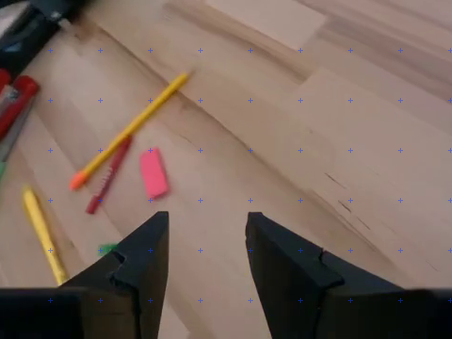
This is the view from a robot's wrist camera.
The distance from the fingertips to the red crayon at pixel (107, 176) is 218 mm.
